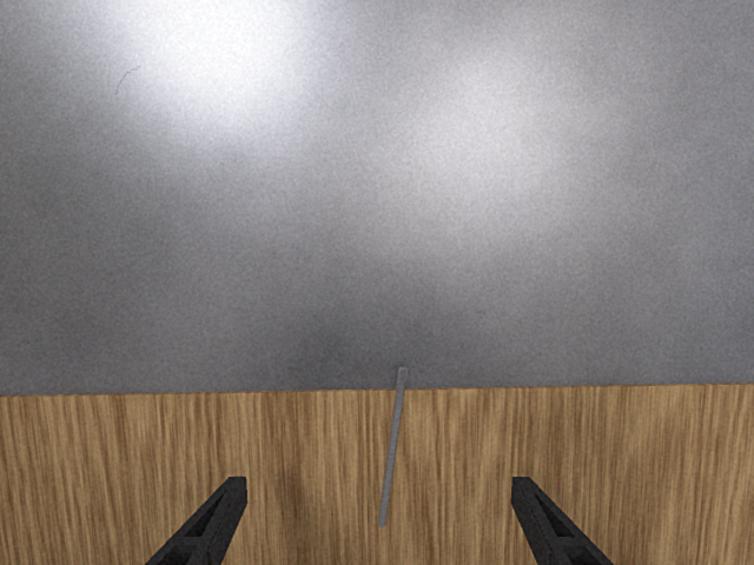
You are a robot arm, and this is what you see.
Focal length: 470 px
how far till the fingertips are even with the driver bit seen at 392,445
I need it in m. No need to be exact.
0.02
The gripper should point straight at the spot at 157,384. How far must it move in each in-plane direction? I need it in m. No need to be exact. Use signs: + is right and up.
-0.07, 0.02
In a straight line, how far is the spot at 748,294 from the fingertips? I need it in m. No need to be exact.
0.13
Given the gripper's current pointing direction, how far ahead of the fingertips is the spot at 434,37? I need it in m. No need to be exact.
0.03
